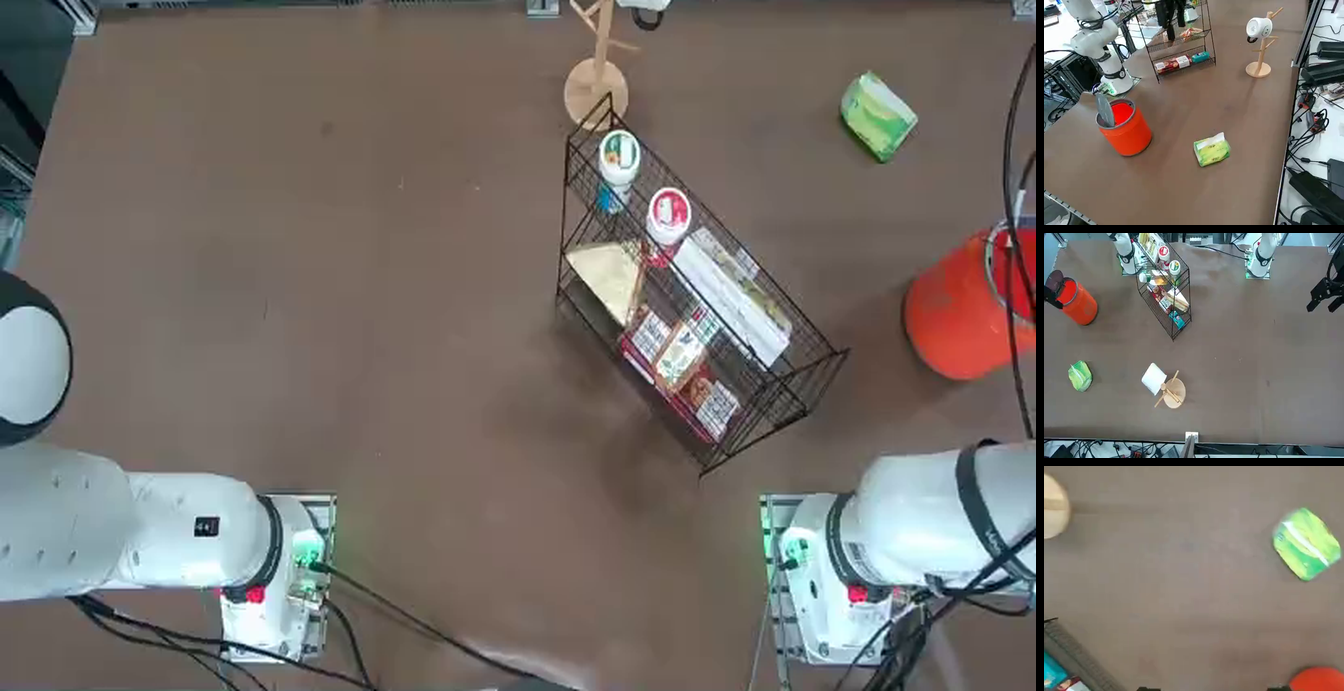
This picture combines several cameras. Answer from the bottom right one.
In this photo, of the worktop at <1185, 587> and the green tissue pack at <1305, 544>, the more distant one is the worktop.
The span of the green tissue pack at <1305, 544> from edge to edge is 4.5 inches.
